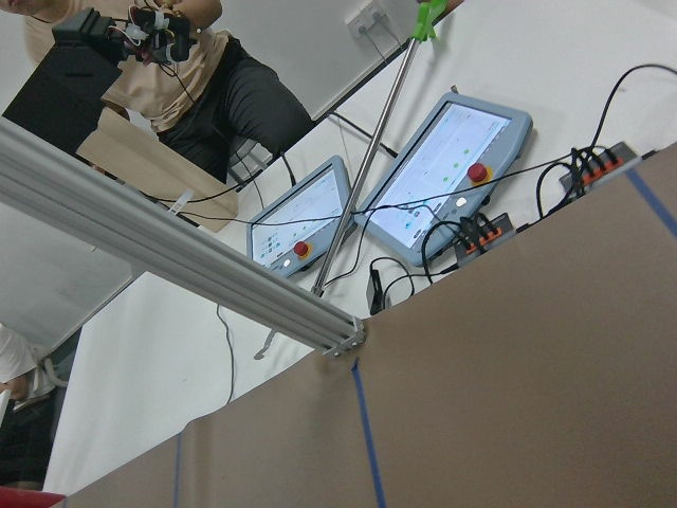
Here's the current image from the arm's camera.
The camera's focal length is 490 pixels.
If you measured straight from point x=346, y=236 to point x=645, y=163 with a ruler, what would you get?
Approx. 20.8 inches
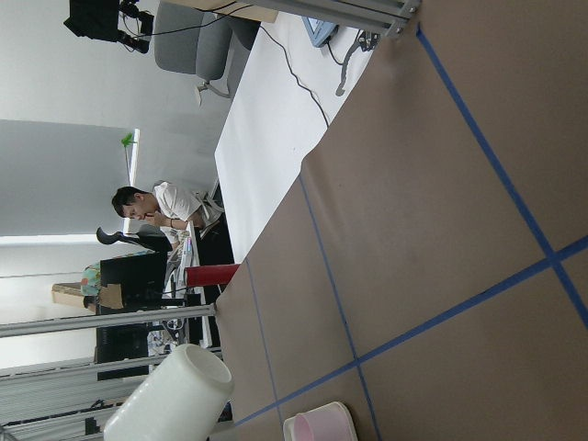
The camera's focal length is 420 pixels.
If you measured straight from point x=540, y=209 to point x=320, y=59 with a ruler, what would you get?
Approx. 28.9 inches
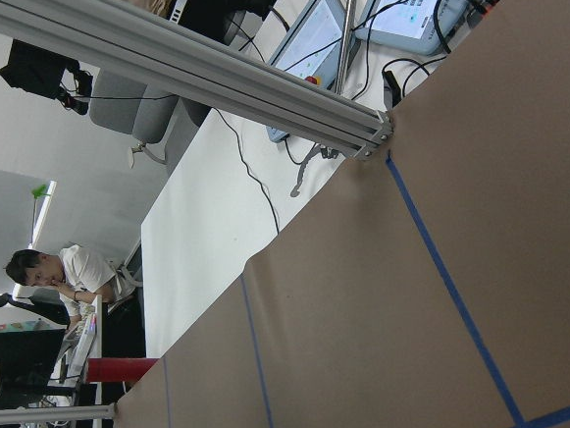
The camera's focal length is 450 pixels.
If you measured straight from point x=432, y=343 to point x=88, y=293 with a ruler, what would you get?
Approx. 90.7 inches
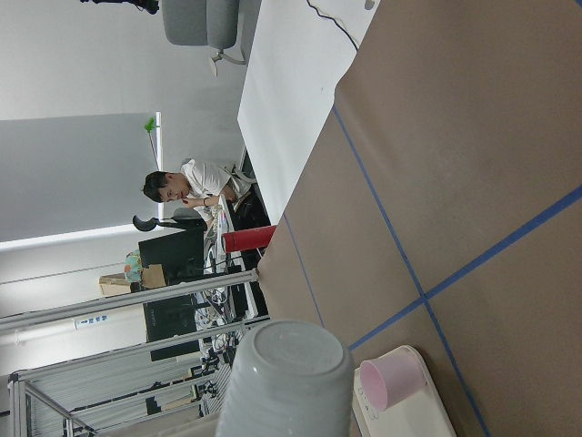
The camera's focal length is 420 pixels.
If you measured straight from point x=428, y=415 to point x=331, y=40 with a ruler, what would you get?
Approx. 31.7 inches
